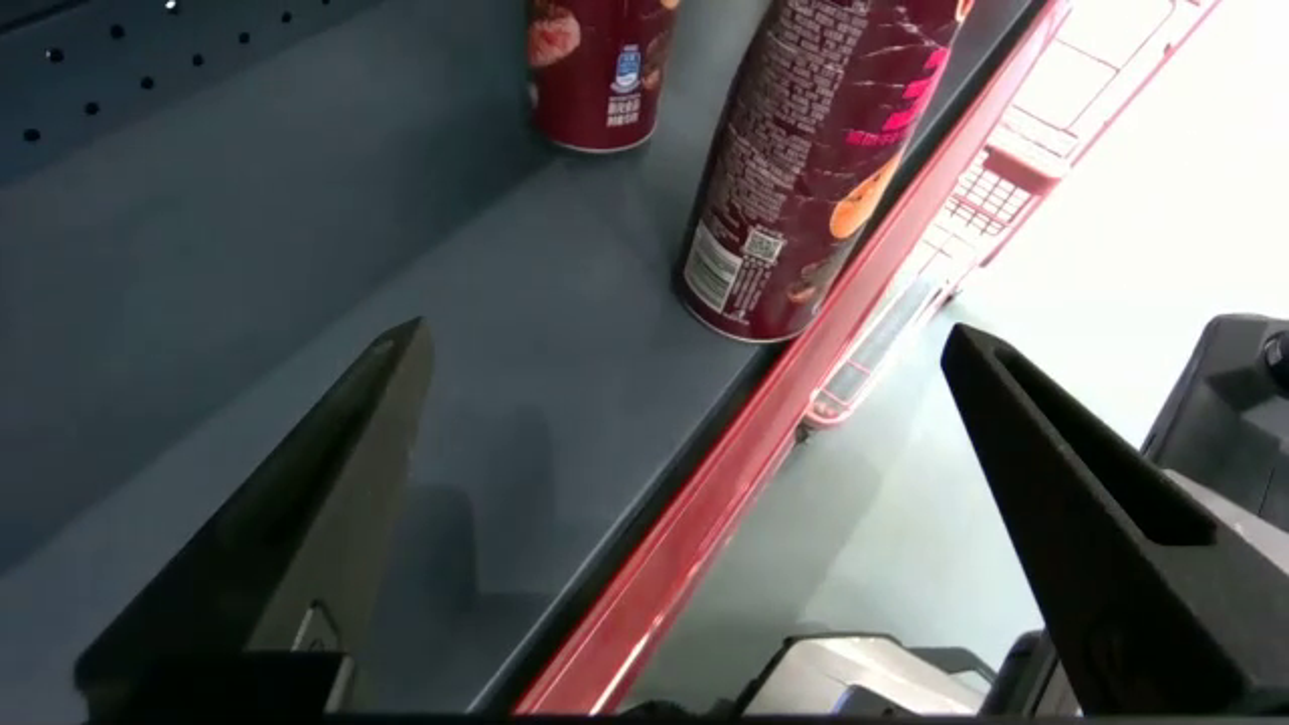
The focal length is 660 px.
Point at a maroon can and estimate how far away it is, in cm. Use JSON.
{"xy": [597, 39], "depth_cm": 27.5}
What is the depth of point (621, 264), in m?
0.29
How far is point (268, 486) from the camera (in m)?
0.08
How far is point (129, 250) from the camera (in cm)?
26.7
